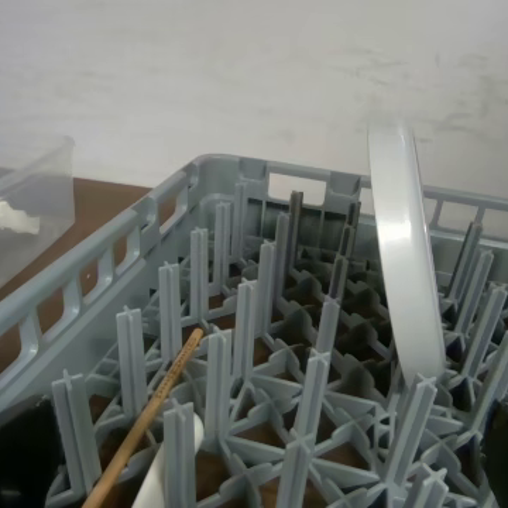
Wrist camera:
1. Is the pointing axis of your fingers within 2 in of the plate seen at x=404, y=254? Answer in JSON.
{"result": false}
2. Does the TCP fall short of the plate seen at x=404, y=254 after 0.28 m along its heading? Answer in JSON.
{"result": false}
